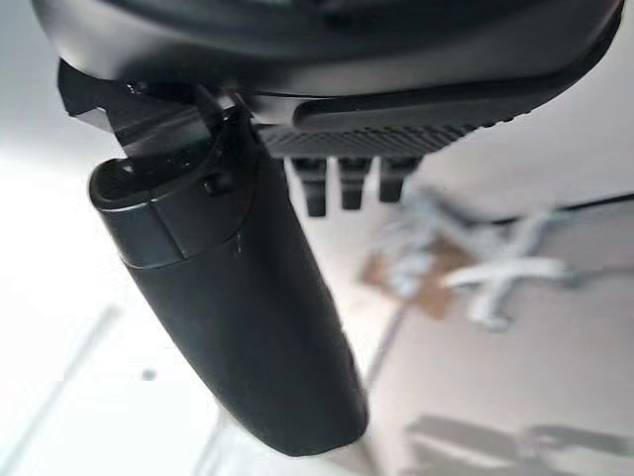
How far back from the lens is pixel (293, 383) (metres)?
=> 0.083
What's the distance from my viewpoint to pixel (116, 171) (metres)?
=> 0.062
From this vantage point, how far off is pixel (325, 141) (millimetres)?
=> 90
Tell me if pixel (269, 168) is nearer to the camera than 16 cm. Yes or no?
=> yes
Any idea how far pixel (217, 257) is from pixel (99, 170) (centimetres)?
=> 3.0
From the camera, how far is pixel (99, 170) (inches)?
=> 2.5
